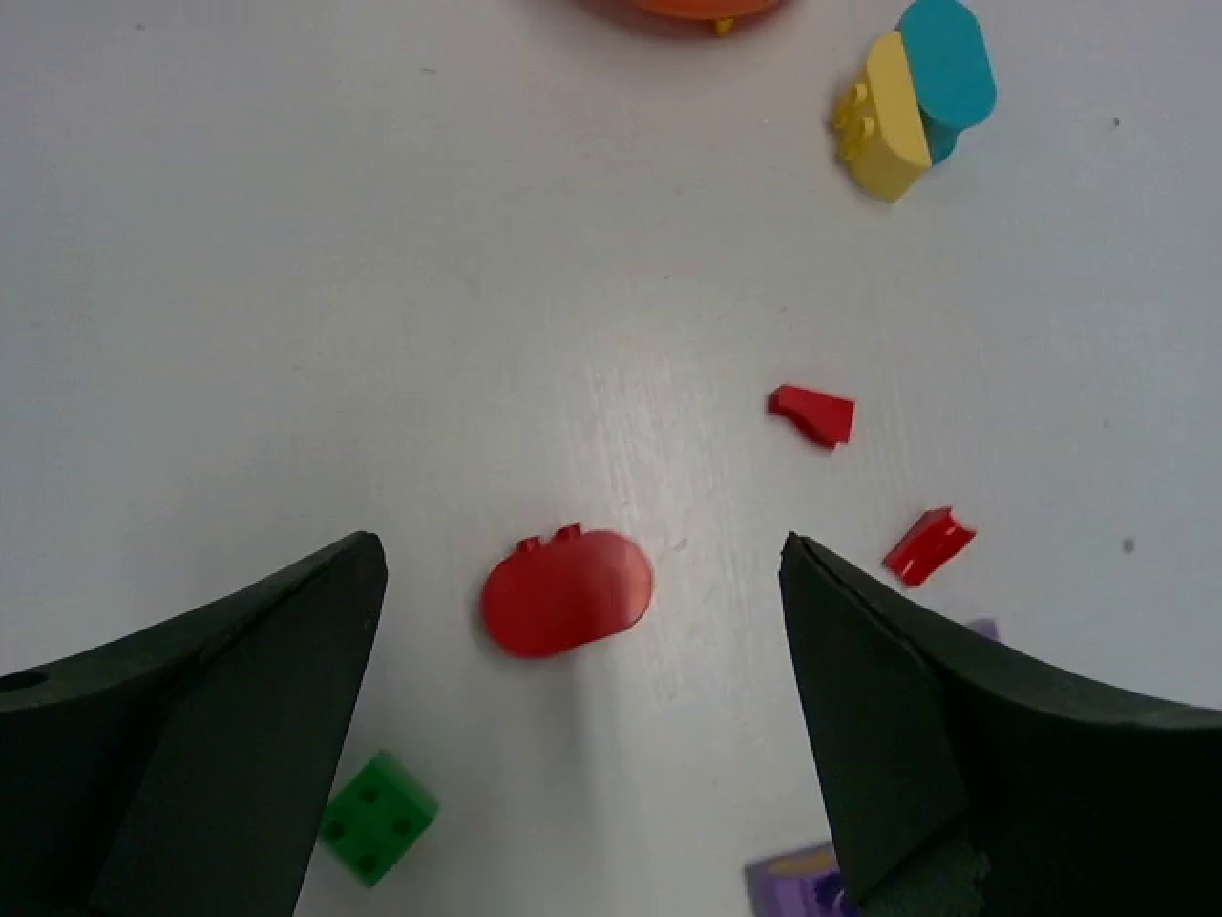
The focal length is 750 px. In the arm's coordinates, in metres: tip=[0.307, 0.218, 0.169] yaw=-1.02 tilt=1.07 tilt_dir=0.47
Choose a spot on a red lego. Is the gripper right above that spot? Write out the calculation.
Red lego: at (566, 595)
Going straight down, the gripper lands at: (547, 576)
Gap right in the image ~ 0.007 m
Gap up in the image ~ -0.006 m
Image right, in the arm's axes = (cos(yaw), sin(yaw)) = (cos(-1.02), sin(-1.02)) = (0.523, -0.852)
Image up, in the arm's axes = (-sin(yaw), cos(yaw)) = (0.852, 0.523)
Move = gap right * image right + gap up * image up = 0.007 * (0.523, -0.852) + (-0.006) * (0.852, 0.523) = (-0.001, -0.009) m
Goal = tip + move = (0.307, 0.218) + (-0.001, -0.009) = (0.306, 0.209) m
Length of the move = sqrt((-0.001)**2 + (-0.009)**2) = 0.009 m
Lined up (within 0.02 m)? 0.009 < 0.02, so yes
